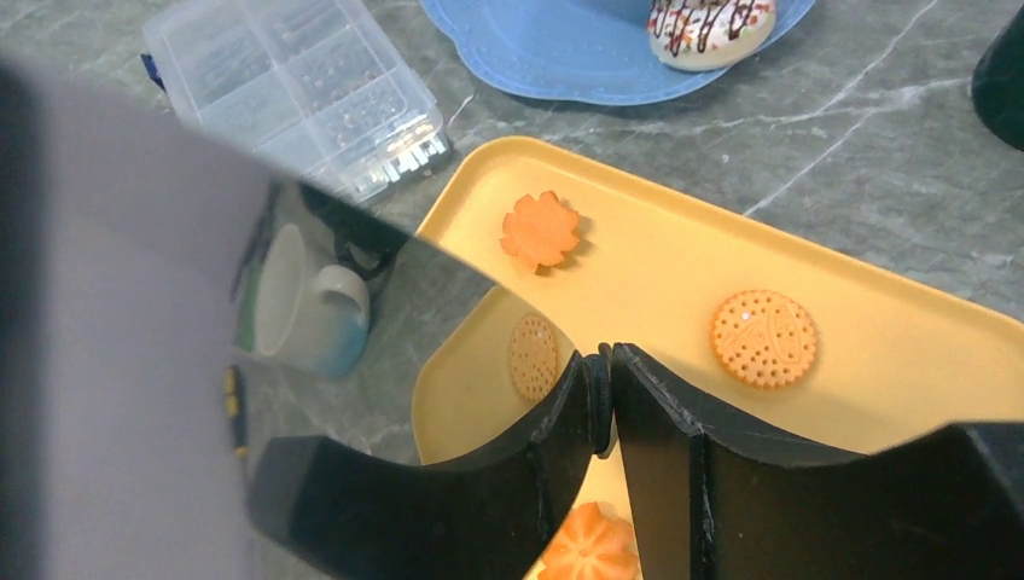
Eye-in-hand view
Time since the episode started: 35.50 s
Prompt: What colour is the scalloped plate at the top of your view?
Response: The scalloped plate is blue.

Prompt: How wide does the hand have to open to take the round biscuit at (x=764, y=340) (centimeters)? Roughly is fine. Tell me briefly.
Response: I'd say 5 cm.

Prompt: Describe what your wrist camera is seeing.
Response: Black gripper fingers reach in from the bottom over a tray holding a round biscuit-like item and flower-shaped pieces. Around it on a grey marbled surface are a clear compartment box and a plate with a decorated doughnut. A large blurry grey shape and what looks like a reflective or see-through panel cover the left side, where a mug can be seen.

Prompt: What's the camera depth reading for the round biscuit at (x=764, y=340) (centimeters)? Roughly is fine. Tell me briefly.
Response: I'd estimate 25 cm.

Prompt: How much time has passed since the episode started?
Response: 35.50 s

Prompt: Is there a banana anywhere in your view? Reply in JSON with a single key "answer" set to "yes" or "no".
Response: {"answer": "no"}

